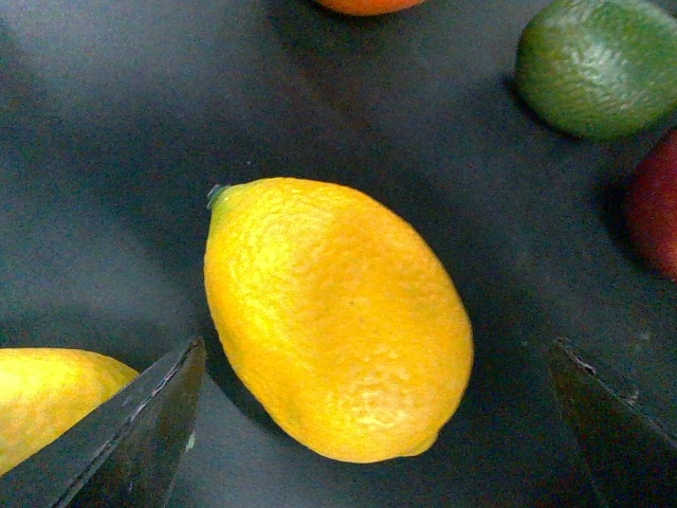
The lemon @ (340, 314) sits 3.7 inches from the camera.
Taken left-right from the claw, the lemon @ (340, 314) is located 0.3 inches left.
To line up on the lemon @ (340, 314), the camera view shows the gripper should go up.
